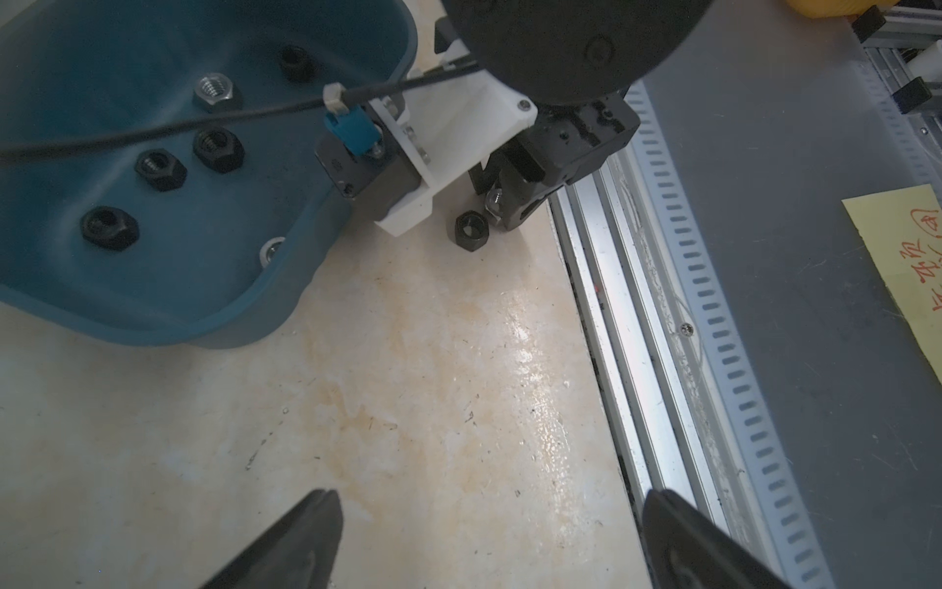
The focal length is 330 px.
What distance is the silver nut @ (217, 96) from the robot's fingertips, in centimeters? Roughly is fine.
~29 cm
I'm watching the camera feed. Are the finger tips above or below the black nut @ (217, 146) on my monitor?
Below
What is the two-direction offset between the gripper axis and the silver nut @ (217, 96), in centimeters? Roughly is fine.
18 cm to the left, 11 cm up
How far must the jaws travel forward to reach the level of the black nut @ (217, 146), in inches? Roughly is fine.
~7 in
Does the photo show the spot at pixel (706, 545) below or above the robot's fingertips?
Below
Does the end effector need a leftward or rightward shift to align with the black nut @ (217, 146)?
Left
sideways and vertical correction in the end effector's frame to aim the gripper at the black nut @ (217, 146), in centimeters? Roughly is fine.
18 cm to the left, 8 cm up
